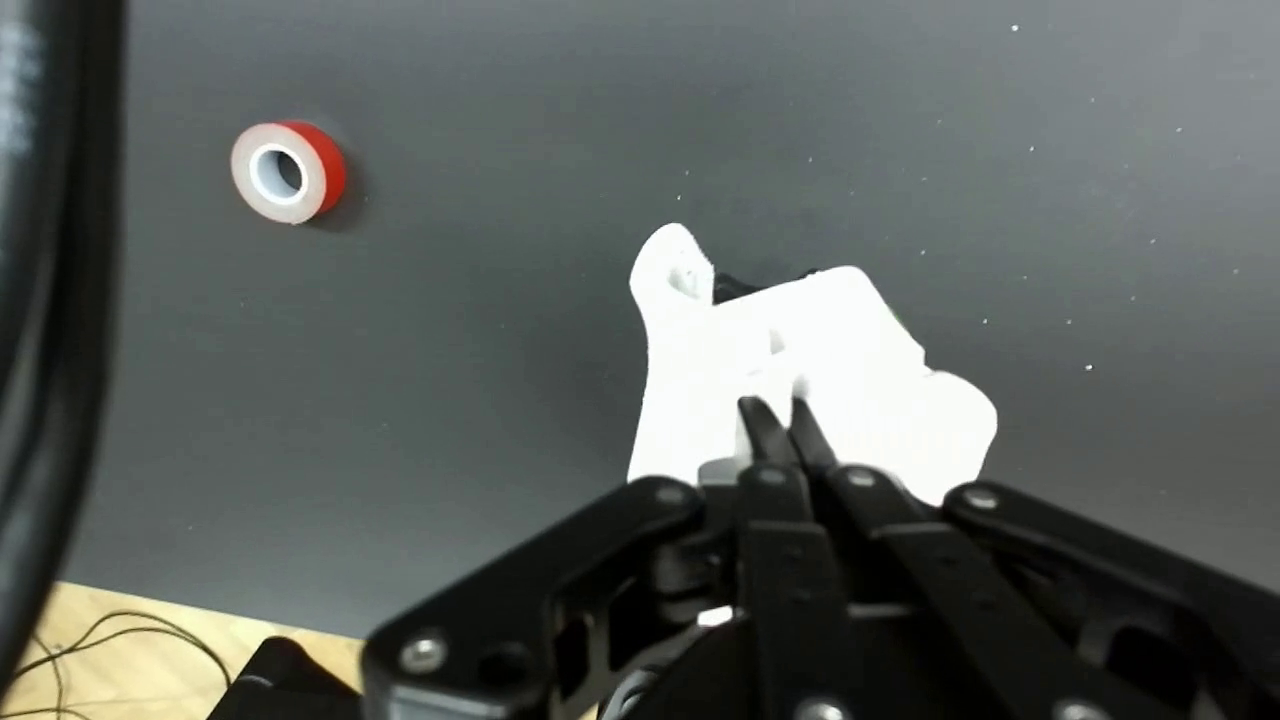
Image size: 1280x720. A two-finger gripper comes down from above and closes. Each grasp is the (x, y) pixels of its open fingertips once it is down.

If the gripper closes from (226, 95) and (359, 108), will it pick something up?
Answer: No

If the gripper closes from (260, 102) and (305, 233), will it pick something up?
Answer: Yes

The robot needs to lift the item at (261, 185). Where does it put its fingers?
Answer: [[267, 101], [329, 229]]

